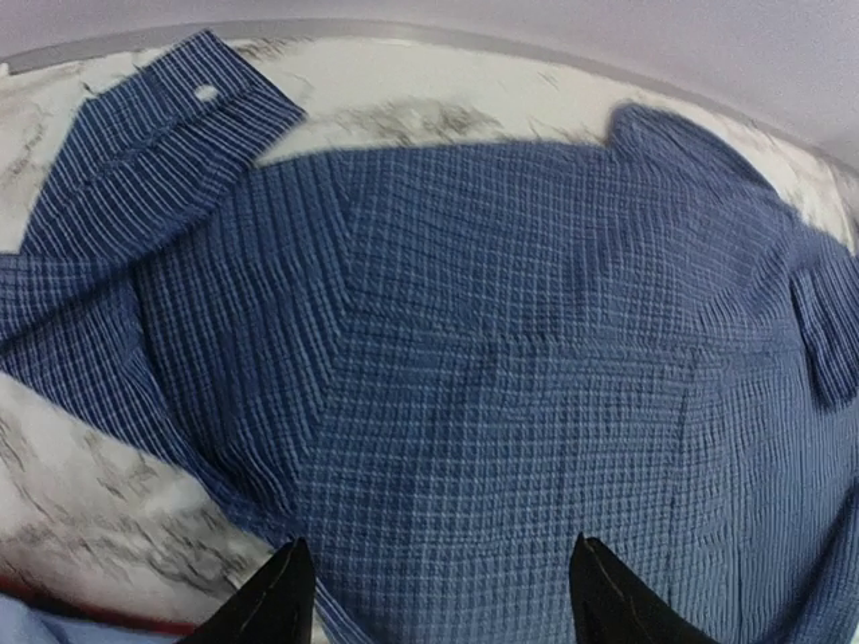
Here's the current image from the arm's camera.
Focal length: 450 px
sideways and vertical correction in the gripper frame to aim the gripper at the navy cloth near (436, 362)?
Left: 0.1 inches and down: 0.9 inches.
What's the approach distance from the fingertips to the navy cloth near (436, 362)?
5.5 inches.
